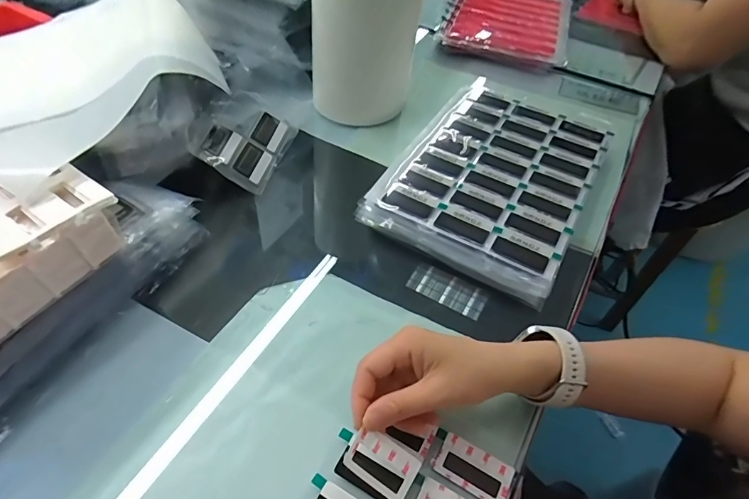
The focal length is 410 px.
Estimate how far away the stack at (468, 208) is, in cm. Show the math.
Edge pixels: (366, 193), (553, 283)
True span ≈ 24.5 cm
Apparent span = √((553 - 366)² + (283 - 193)²) = 208 px
Depth = focal length · true span / apparent span = 410 · 24.5 / 208 = 48.3 cm
